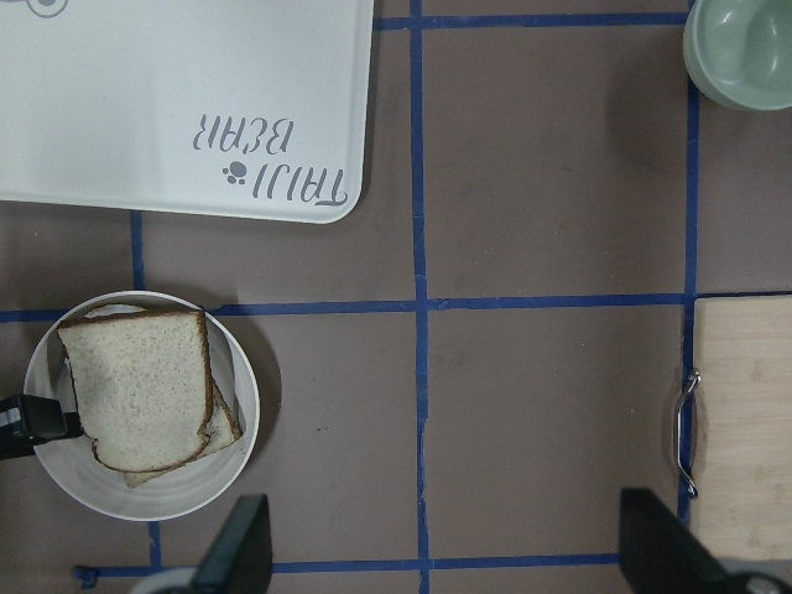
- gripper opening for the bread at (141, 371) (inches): 4.1
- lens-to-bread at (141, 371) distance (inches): 18.3
